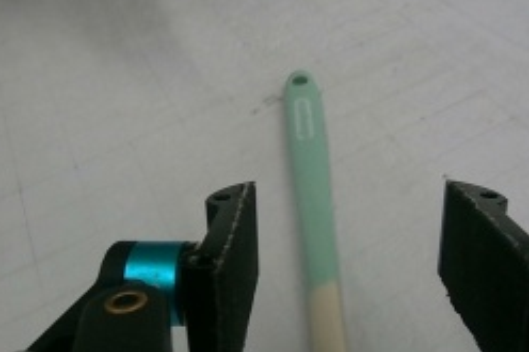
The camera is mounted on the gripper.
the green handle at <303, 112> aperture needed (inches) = 0.5
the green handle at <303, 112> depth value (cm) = 20.3
